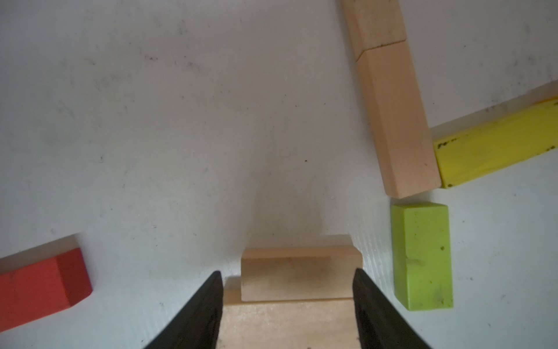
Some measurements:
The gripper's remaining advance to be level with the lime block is 2.6 centimeters.
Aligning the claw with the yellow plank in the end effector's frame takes 13.4 centimeters right and 4.6 centimeters up.
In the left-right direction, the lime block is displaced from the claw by 8.7 centimeters right.
